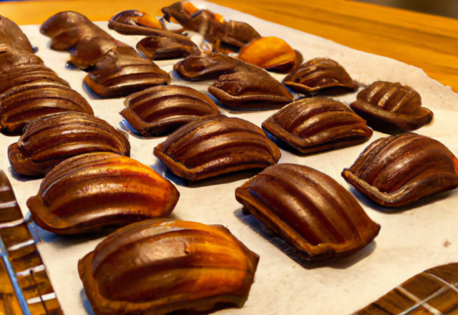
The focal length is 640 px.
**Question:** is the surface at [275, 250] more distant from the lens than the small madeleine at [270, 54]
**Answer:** Nope

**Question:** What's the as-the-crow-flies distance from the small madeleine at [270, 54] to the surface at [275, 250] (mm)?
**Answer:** 285 mm

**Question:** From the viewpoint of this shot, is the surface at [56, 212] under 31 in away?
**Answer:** Yep

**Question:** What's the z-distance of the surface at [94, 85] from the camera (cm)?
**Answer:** 55.8 cm

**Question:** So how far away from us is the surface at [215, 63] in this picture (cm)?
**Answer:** 57.3 cm

